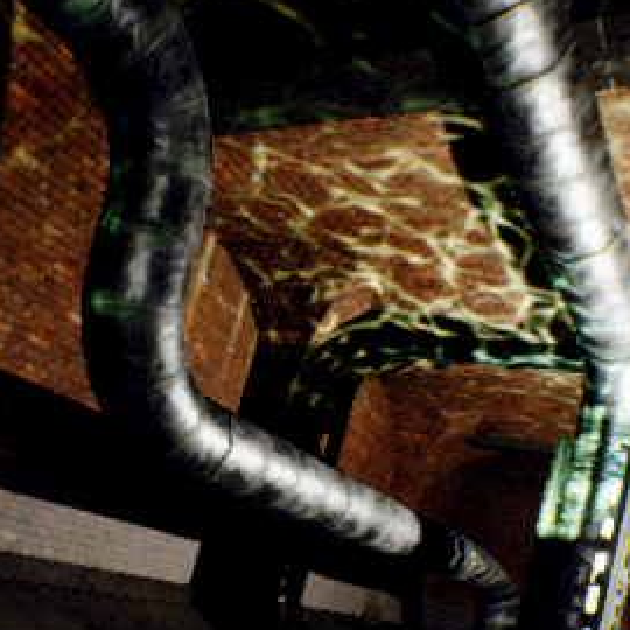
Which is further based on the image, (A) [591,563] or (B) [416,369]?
(B) [416,369]

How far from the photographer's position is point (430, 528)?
27.9 feet

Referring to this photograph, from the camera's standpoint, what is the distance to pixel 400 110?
17.0 ft

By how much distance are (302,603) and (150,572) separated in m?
3.98

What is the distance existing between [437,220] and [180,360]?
12.2 ft

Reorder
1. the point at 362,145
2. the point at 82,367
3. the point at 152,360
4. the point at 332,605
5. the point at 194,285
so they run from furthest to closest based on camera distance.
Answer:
1. the point at 332,605
2. the point at 194,285
3. the point at 82,367
4. the point at 362,145
5. the point at 152,360

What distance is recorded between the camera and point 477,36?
13.2 feet

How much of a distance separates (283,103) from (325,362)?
16.9 ft

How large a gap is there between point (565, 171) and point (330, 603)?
938 centimetres

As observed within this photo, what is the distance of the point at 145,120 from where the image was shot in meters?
4.37

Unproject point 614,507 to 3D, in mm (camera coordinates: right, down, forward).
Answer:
(2855, 1910, 7543)

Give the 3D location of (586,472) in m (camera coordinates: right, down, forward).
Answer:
(2.66, 1.62, 7.80)

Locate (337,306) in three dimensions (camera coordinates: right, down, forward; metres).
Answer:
(0.21, -0.05, 9.23)

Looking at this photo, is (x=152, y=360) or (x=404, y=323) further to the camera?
(x=404, y=323)

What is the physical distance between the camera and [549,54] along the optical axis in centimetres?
421

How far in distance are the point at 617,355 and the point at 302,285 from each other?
11.4 ft

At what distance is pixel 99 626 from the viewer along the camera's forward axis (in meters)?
6.68

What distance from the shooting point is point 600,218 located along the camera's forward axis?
560 centimetres

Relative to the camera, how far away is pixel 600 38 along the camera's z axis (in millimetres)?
4277

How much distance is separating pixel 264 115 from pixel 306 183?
1.70 m

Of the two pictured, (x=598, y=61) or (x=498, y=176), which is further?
(x=498, y=176)

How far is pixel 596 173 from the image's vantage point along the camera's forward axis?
5230 mm

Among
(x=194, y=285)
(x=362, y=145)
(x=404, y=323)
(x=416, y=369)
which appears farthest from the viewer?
(x=416, y=369)
